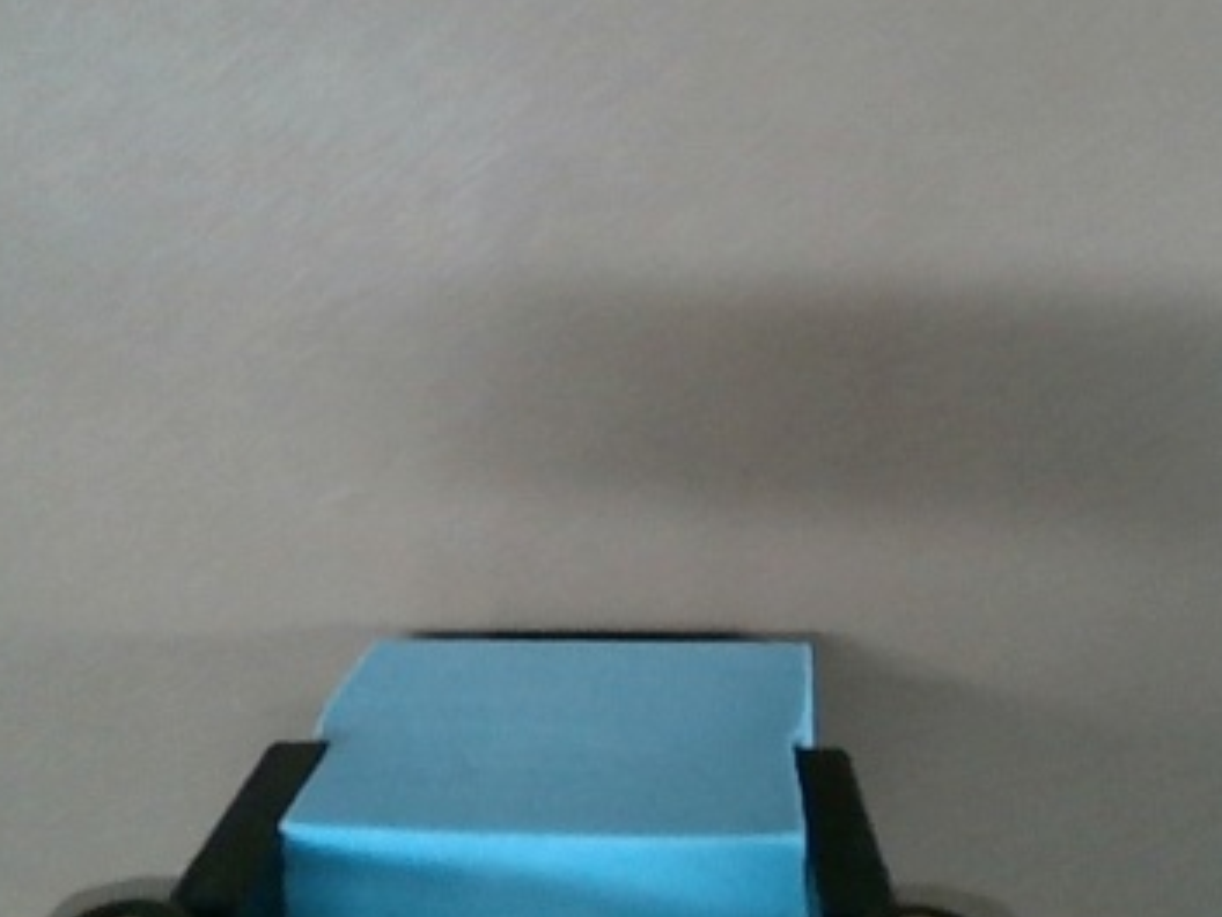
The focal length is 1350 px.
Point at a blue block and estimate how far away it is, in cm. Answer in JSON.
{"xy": [546, 835], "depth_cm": 12.7}
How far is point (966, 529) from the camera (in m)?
0.195
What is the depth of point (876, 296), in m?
0.193
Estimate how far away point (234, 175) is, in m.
0.197
